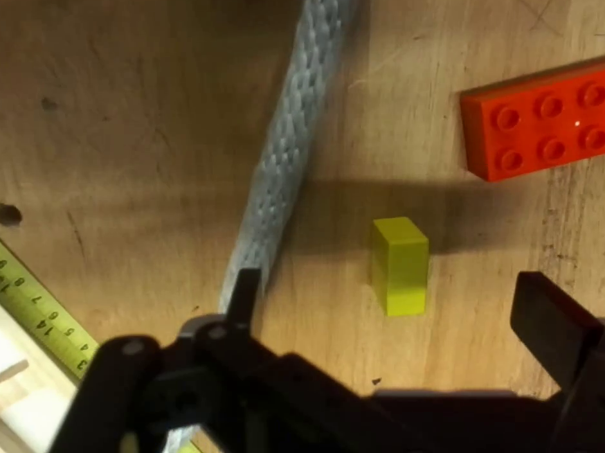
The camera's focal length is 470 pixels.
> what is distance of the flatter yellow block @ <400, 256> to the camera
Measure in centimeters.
about 17.8 cm
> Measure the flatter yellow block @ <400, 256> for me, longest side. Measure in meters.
about 0.040 m
